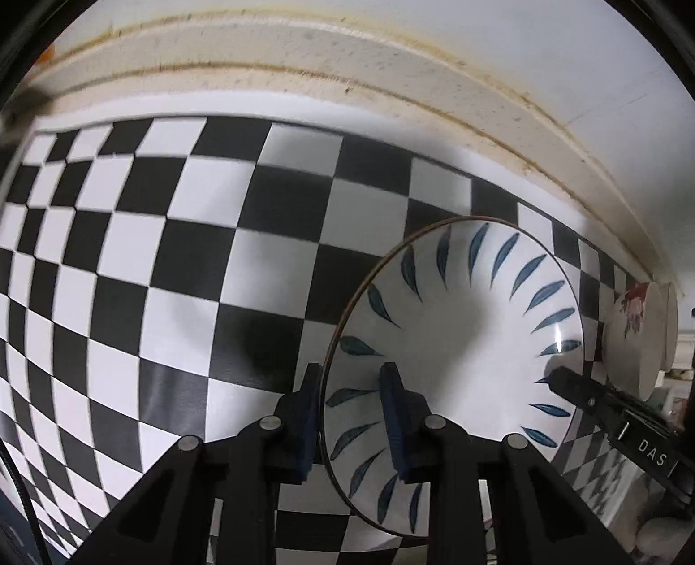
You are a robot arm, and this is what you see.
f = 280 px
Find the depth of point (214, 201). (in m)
Approximately 0.13 meters
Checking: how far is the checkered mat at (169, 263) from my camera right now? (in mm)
Approximately 125 millimeters
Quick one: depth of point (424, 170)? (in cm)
Approximately 16 centimeters
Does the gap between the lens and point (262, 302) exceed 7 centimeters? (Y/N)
Y
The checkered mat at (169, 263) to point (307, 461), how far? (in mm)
Approximately 120 millimeters
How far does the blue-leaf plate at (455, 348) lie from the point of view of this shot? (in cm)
Approximately 14 centimeters
